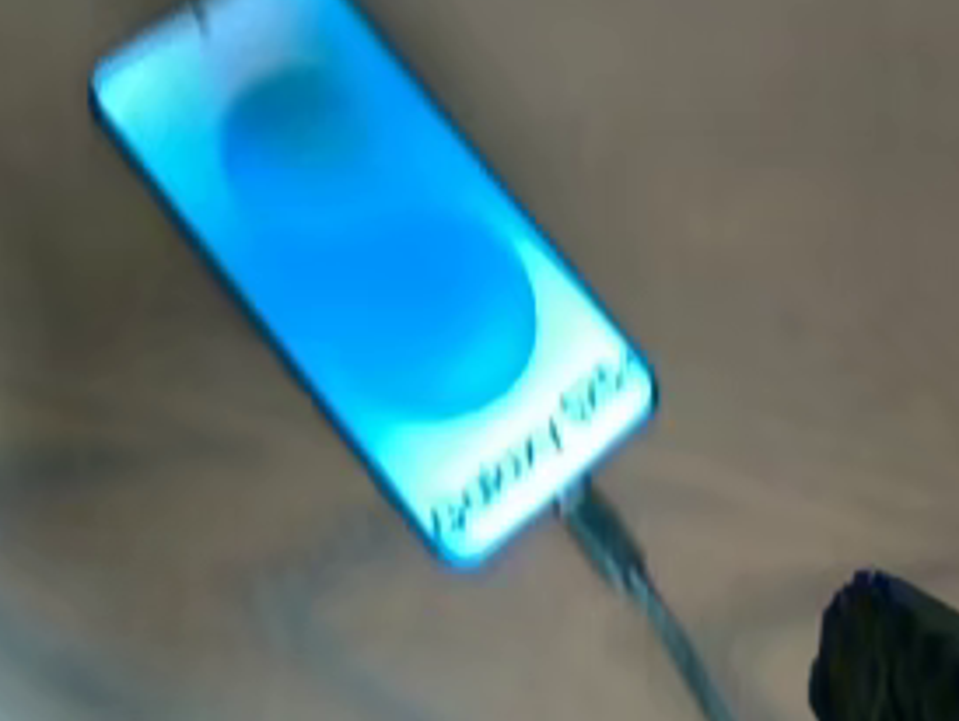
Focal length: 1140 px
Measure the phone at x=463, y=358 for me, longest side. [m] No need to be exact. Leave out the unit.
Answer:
0.16
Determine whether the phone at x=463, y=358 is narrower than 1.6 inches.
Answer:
no
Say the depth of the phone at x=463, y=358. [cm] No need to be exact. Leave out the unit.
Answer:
29
